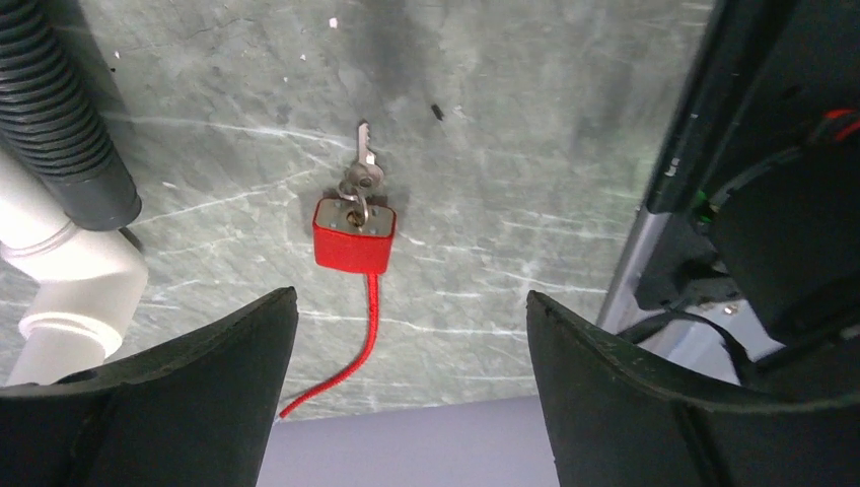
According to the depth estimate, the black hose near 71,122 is 0.132 m from the camera.
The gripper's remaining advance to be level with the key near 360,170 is 0.055 m.
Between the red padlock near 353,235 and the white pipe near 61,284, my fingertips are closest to the red padlock.
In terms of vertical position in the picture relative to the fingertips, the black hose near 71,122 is further up.
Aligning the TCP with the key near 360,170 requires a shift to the left.
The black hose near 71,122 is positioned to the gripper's left.
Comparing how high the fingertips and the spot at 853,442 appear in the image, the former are higher.
